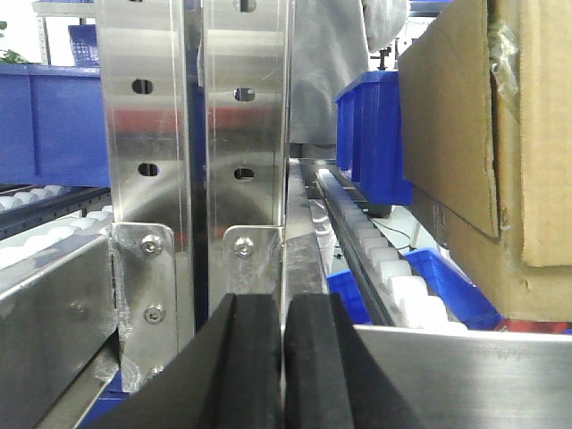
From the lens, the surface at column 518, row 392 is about 19.1 cm away.
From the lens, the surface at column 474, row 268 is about 30.3 cm away.
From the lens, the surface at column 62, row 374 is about 24.1 cm away.
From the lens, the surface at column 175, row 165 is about 26.9 cm away.
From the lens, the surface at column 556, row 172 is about 22.5 cm away.
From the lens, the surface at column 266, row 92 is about 26.0 cm away.
